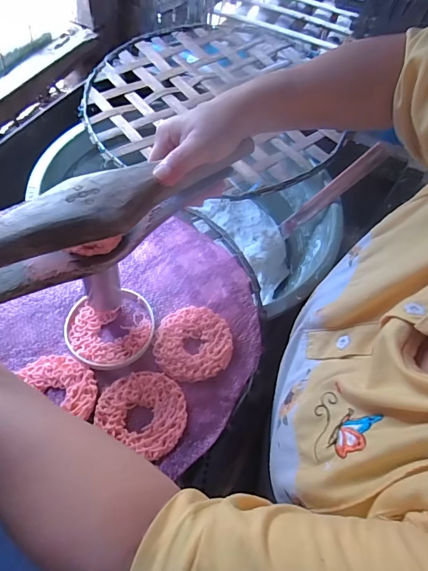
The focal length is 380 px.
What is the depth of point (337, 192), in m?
0.53
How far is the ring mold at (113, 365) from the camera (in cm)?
38.9
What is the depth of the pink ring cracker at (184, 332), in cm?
38.6
